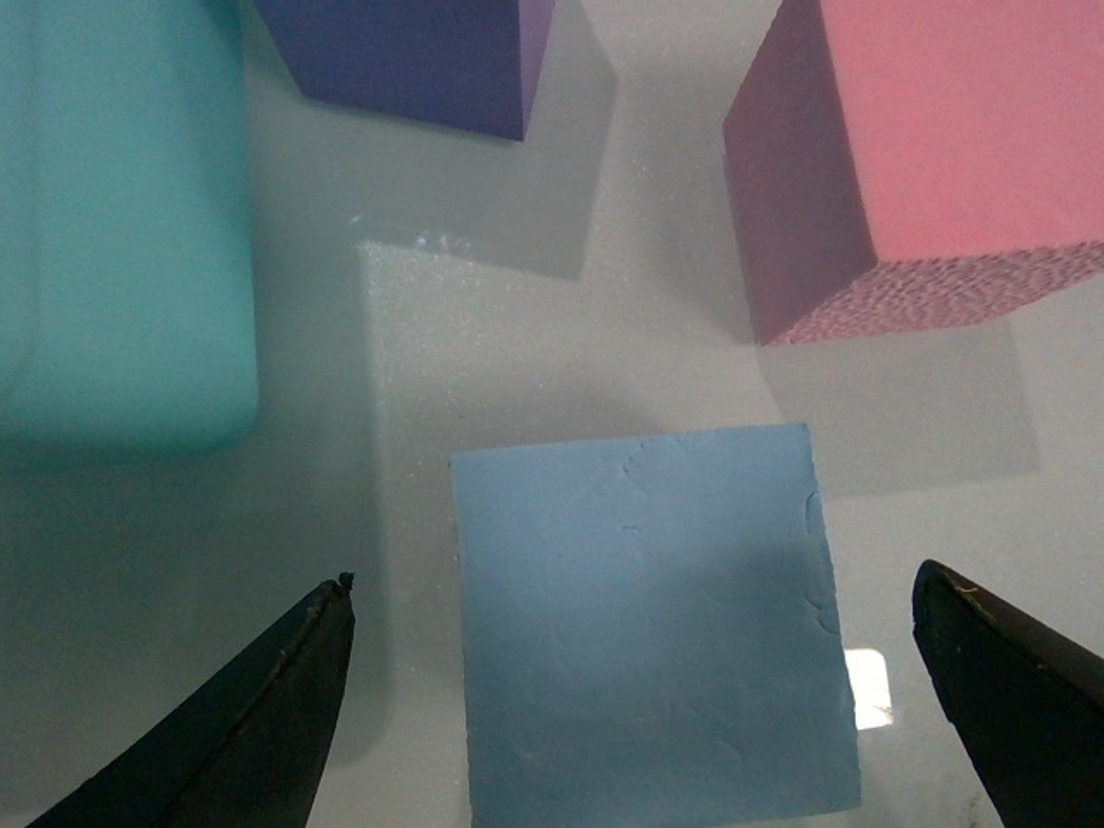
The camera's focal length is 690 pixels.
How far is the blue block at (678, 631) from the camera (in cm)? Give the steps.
Physical size ≈ 5.9 cm
Endpoints: (465, 649), (836, 618)
Apparent size = √((836 − 465)² + (649 − 618)²) = 372 px
Distance = focal length × physical size / apparent size = 690 × 5.9 / 372 = 10.9 cm
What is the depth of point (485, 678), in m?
0.107
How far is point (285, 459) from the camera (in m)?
0.174
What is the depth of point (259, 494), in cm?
17.2
